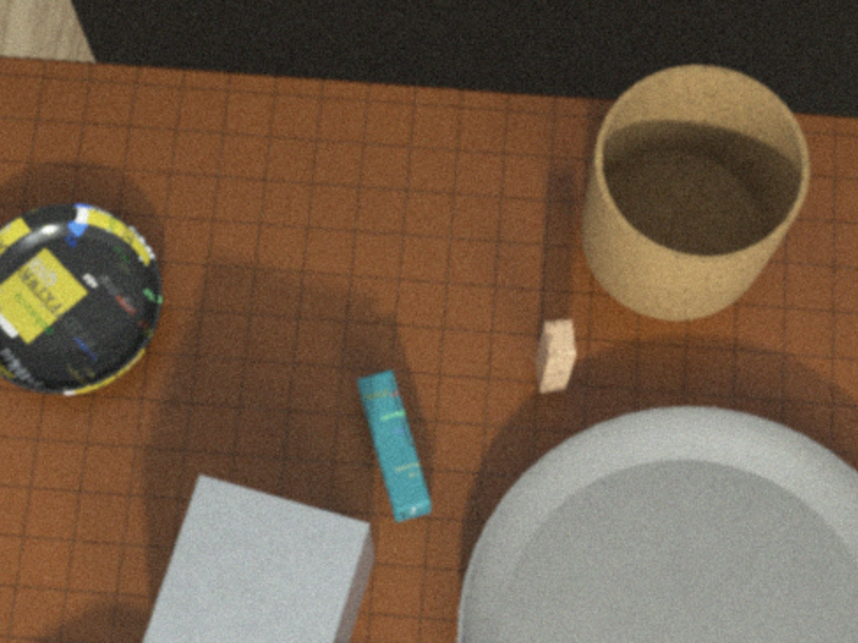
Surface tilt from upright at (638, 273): 1 deg
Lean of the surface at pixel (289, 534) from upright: 90 deg
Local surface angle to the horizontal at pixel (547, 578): 0 deg
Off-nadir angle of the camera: 19 deg
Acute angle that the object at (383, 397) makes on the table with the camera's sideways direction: 74 deg
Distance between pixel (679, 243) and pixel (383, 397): 0.139 metres
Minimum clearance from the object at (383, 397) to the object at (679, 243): 0.092 metres
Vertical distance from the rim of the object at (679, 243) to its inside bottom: 0.066 metres
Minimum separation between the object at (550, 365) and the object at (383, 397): 0.055 metres
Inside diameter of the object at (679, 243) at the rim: 0.074 metres
